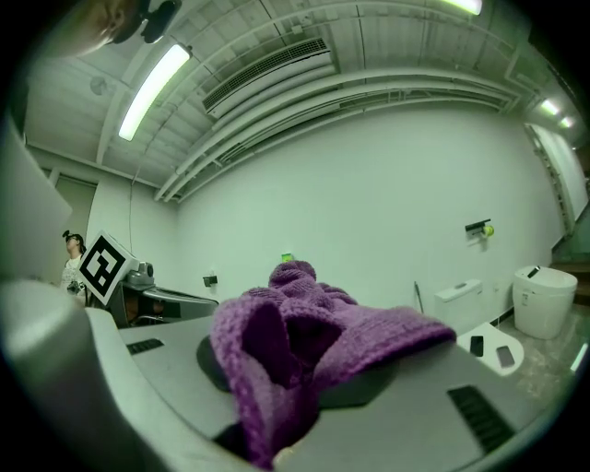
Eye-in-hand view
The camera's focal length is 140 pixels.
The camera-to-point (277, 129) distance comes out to 1.42 meters.
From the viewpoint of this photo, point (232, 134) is 1.35 meters away.
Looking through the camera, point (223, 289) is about 1.61 meters away.
